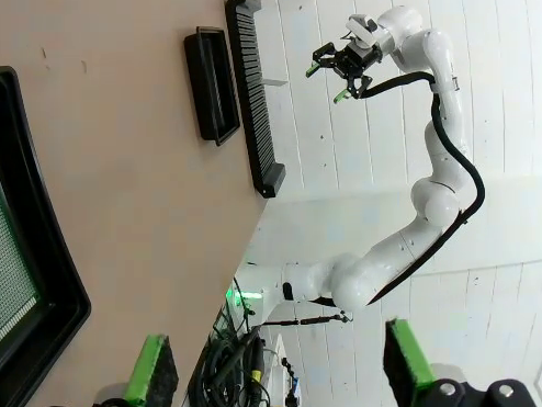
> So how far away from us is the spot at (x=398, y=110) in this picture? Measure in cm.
189.5 centimetres
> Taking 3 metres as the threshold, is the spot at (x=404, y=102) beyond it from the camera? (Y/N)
N
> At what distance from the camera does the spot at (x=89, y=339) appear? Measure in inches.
11.9 inches
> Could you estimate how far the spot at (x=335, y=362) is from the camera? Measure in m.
2.506 metres
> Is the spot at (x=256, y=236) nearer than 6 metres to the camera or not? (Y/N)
Y
